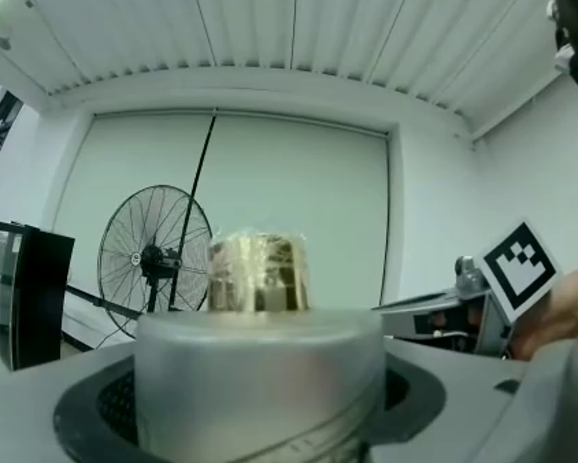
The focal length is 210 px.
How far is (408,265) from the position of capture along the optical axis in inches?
57.86

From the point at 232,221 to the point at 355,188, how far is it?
3.614 ft

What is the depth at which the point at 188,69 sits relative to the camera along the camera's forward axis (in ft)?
5.283

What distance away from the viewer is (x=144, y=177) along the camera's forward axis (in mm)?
1661

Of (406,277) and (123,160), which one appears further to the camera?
(123,160)

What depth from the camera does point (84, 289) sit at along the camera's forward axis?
1418 mm

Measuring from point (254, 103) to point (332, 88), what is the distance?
28.85 inches

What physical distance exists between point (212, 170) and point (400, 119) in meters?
1.792

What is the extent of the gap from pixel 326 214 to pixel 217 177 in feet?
3.303

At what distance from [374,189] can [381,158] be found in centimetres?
34.9

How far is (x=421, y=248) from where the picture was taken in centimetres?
150.3

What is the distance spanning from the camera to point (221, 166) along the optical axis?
1.740m

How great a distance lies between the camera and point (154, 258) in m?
0.870

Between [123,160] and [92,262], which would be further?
[123,160]

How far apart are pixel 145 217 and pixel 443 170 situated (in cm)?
231.6

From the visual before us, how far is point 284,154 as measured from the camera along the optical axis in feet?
5.886

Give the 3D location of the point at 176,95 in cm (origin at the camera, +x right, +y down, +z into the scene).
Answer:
(-106.4, -135.8, 160.3)

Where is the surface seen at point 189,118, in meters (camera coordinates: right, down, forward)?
(-0.997, -1.189, 1.812)

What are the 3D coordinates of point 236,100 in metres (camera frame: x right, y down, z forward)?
(-0.465, -1.246, 1.706)

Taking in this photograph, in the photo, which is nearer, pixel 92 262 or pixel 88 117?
pixel 92 262

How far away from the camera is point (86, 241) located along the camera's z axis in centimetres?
148.8
